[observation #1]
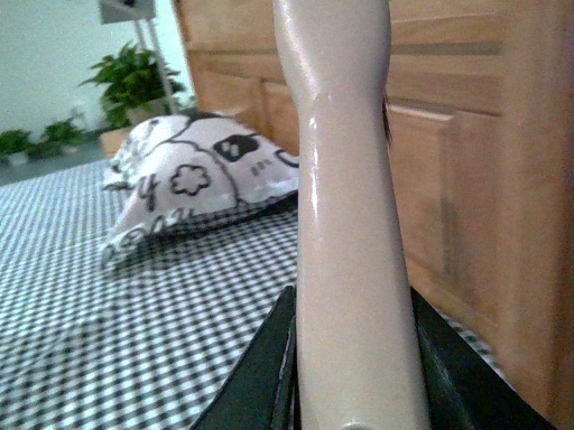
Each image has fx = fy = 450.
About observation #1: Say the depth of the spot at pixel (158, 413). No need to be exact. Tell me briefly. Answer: Somewhere near 49 cm.
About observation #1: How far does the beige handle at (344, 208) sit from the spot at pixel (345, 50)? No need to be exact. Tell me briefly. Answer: Best guess: 5 cm.
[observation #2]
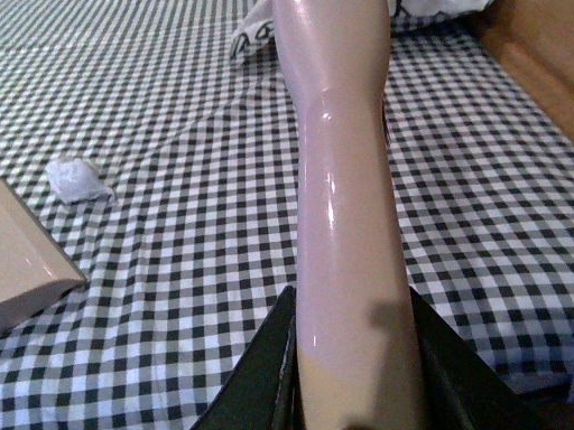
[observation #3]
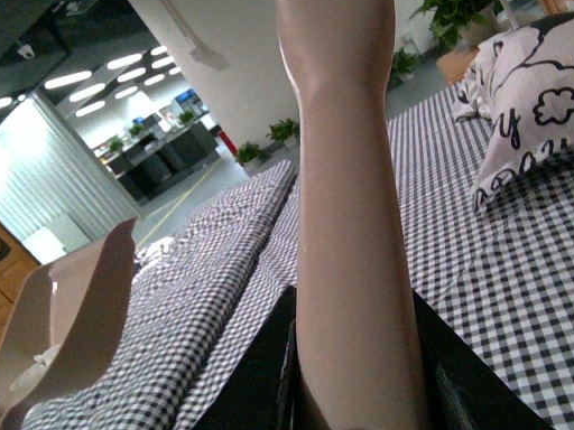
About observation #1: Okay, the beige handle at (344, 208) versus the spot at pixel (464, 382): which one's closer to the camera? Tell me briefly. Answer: Going with the spot at pixel (464, 382).
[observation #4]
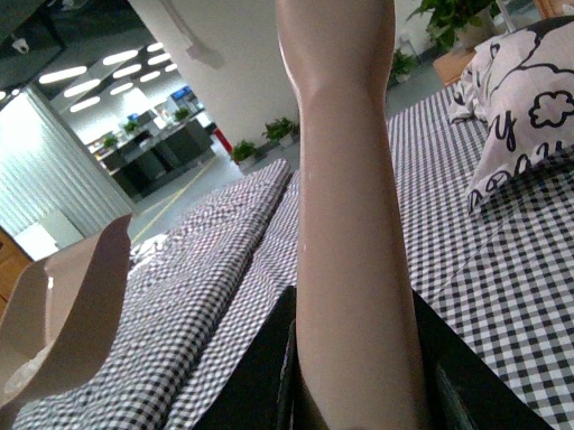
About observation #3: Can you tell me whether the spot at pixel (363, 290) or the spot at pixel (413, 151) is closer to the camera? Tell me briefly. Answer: Looks like the spot at pixel (363, 290).
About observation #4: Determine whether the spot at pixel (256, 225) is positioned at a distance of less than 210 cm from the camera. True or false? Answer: True
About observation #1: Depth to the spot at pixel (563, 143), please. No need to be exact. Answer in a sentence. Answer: It's 33 cm away.
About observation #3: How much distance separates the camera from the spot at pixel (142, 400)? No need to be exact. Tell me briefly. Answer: Somewhere near 84 cm.
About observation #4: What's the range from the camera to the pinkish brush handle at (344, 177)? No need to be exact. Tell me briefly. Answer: Maybe 9 cm.
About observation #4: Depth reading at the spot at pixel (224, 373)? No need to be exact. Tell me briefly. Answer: 86 cm from the camera.
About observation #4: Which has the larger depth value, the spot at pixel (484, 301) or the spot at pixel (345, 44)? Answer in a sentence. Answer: The spot at pixel (484, 301) is the farther one.
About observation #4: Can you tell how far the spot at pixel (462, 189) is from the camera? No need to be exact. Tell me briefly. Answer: 90 cm from the camera.
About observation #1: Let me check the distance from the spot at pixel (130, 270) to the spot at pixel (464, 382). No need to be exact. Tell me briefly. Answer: Straight line: 81 cm.
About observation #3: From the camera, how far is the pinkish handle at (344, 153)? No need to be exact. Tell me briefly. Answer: Looks like 10 cm.
